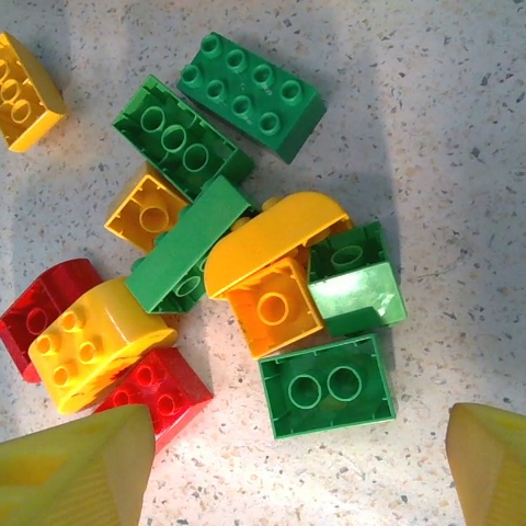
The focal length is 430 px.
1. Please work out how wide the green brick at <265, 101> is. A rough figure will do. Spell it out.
Three centimetres
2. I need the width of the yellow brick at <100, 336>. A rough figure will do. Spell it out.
Three centimetres
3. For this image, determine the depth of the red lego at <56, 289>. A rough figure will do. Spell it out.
Twenty-one centimetres
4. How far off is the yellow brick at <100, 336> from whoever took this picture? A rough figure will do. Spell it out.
Eighteen centimetres
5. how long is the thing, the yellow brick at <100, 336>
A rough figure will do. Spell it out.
Five centimetres
